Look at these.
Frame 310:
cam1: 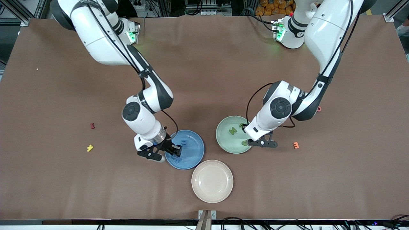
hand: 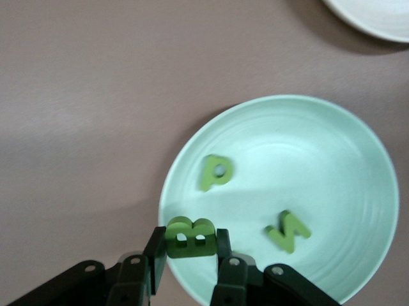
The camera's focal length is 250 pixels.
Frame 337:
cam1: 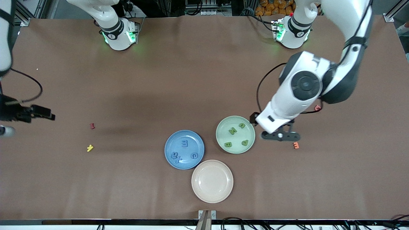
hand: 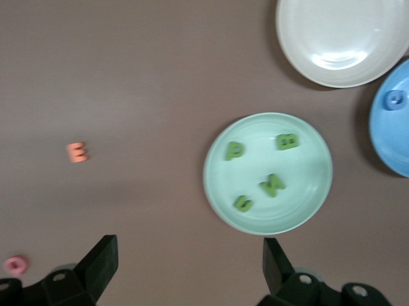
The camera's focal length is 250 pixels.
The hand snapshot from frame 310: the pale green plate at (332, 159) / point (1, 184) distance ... 29 cm
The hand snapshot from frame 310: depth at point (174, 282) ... 23 cm
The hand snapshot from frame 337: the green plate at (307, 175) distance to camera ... 41 cm
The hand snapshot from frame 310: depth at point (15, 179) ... 21 cm
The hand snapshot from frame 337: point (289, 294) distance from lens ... 9 cm
